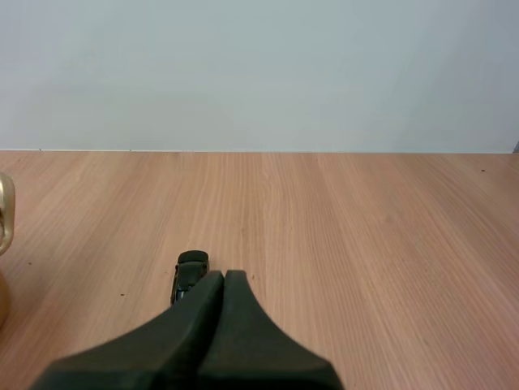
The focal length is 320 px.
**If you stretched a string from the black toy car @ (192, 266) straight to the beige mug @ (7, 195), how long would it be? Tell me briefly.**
My estimate is 6.0 inches.

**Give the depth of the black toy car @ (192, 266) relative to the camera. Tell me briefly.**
Depth: 10.6 inches.

